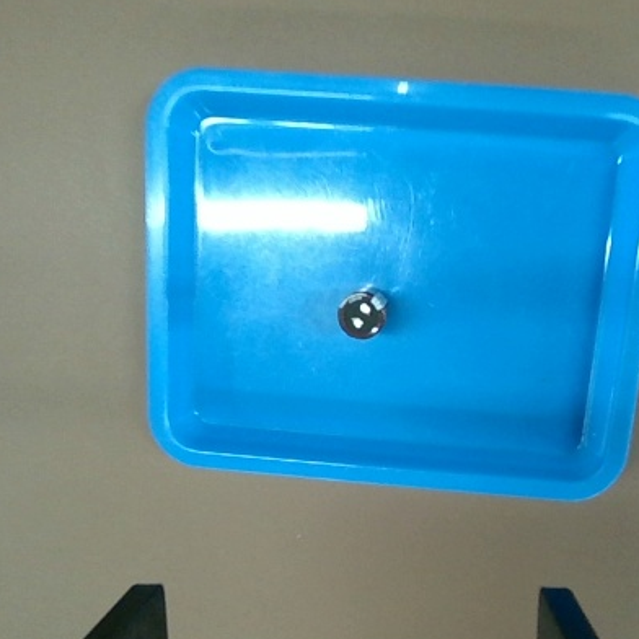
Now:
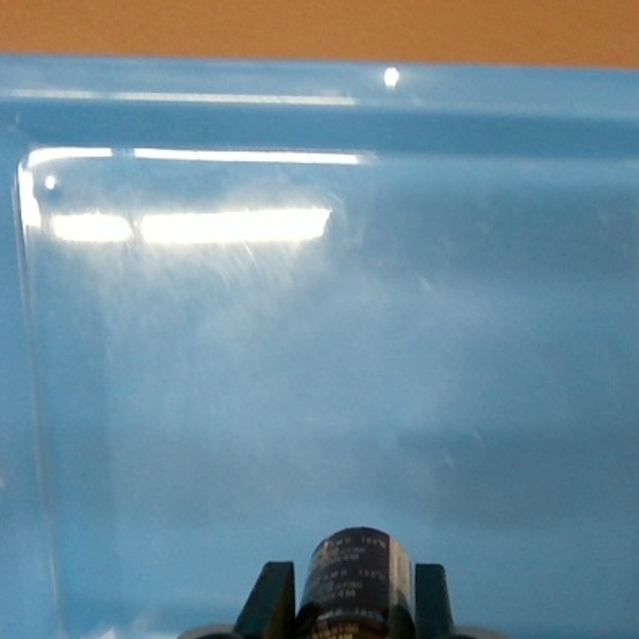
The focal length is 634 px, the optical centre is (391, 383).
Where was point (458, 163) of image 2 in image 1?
[439, 134]
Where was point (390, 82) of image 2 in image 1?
[405, 89]
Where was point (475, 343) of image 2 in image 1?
[446, 235]
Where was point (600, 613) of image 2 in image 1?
[517, 402]
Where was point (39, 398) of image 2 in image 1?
[198, 261]
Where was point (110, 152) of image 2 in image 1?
[249, 121]
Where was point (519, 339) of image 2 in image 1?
[471, 233]
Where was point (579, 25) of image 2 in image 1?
[505, 63]
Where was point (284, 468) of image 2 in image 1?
[336, 306]
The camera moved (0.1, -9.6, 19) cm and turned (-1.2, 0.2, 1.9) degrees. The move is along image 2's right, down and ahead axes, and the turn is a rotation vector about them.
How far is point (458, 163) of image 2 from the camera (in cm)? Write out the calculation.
Same point in image 1: (439, 134)
Lens distortion: small
Without the rotation = (439, 134) rotated by (1.2, -0.2, -1.9) degrees = (429, 117)
Disparity in y = 117 - 163 = -46 px
Pixels from centre = 117 - 383 = -266 px
Depth = (focal length * move down - pixels from centre * move ahead) / disparity = (634 * (-9.6) - (-266) * 19) / (-46) = (-6086.4 - (-5054)) / (-46) = -1032.4 / (-46) = 22.4 cm
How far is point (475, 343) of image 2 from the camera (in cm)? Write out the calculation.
Same point in image 1: (446, 235)
Lens distortion: small
Without the rotation = (446, 235) rotated by (1.2, -0.2, -1.9) degrees = (439, 219)
Disparity in y = 219 - 343 = -124 px
Pixels from centre = 219 - 383 = -164 px
Depth = (focal length * move down - pixels from centre * move ahead) / disparity = (634 * (-9.6) - (-164) * 19) / (-124) = (-6086.4 - (-3116)) / (-124) = -2970.4 / (-124) = 24.0 cm
